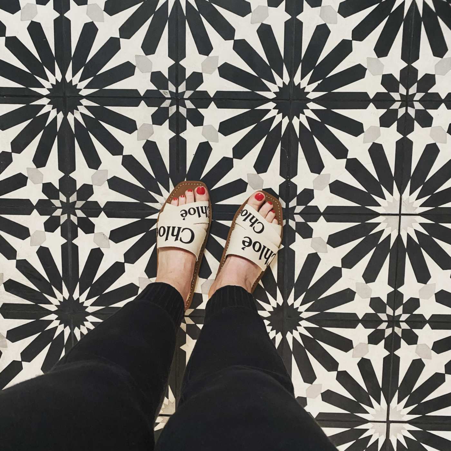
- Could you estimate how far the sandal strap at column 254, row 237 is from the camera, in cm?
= 89.1
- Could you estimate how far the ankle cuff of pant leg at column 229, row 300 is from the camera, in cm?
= 82.1
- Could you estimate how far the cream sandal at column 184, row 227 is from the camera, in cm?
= 88.8
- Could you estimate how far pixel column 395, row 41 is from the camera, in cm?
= 85.8
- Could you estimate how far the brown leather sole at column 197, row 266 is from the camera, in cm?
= 91.2
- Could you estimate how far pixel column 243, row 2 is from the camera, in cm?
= 85.4
